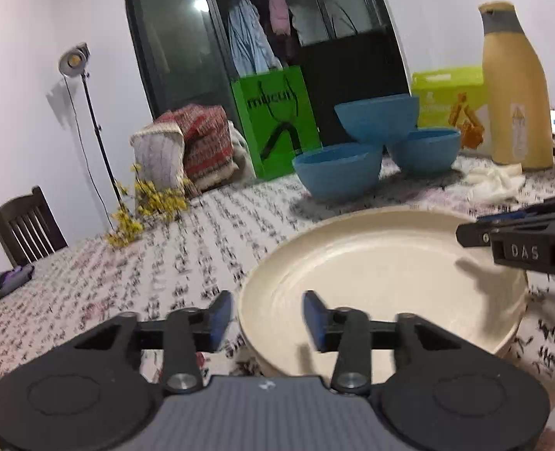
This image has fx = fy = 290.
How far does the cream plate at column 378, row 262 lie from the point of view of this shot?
23.4 centimeters

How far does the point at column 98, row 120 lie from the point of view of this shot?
156.8 centimeters

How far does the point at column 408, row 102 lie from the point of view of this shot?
38.6 centimeters

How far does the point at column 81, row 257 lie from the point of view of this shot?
56.0 centimeters

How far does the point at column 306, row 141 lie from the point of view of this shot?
74.8 centimeters

